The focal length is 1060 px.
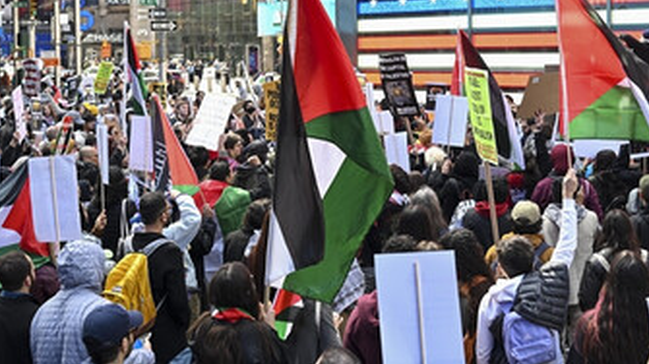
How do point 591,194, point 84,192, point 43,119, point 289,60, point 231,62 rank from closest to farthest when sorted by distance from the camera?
1. point 289,60
2. point 591,194
3. point 84,192
4. point 43,119
5. point 231,62

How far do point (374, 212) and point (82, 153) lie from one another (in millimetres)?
6916

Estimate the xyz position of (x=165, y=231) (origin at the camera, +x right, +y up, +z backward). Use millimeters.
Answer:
(-1017, -316, -6903)

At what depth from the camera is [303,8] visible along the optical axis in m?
5.30

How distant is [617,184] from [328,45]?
527 cm

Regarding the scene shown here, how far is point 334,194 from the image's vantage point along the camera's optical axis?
17.3 feet

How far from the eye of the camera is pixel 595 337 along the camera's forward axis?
4.68 metres

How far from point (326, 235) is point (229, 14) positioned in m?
75.6

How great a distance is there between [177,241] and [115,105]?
56.3 feet

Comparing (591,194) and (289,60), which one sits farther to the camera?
(591,194)

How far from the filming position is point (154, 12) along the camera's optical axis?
30.3m

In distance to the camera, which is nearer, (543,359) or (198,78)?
(543,359)

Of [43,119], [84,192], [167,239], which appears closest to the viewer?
[167,239]

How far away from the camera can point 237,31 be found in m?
79.1

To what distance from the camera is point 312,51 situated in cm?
531

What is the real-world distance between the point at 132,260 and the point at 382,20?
2140 centimetres

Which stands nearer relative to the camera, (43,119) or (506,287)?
(506,287)

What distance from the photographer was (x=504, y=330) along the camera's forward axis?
531cm

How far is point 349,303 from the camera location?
6.49m

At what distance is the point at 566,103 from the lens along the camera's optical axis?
7.14m

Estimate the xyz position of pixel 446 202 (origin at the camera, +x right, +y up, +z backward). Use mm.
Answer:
(1181, -196, -10253)

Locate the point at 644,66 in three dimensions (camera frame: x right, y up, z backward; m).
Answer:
(1.91, 0.69, -6.27)

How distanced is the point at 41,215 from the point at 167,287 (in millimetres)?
1262
